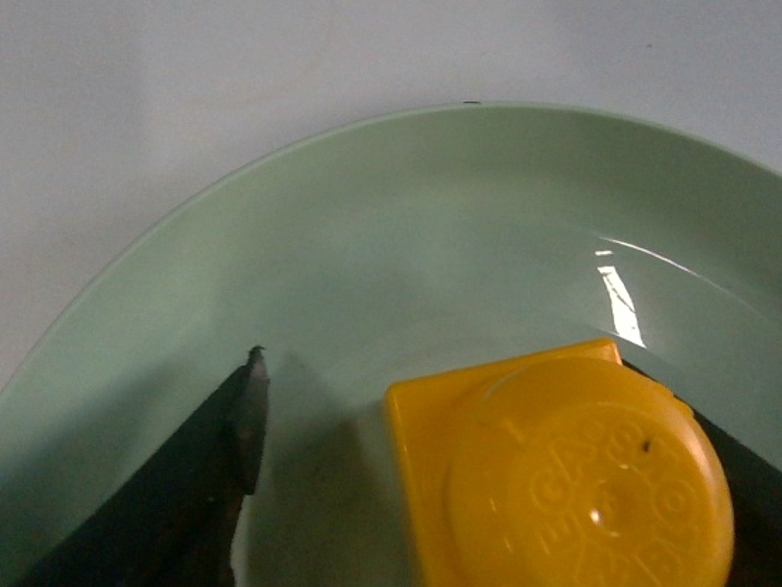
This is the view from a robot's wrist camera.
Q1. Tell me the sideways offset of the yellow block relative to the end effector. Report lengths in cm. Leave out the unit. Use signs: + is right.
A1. 1.1

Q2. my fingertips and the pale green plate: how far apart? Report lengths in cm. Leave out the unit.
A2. 2.9

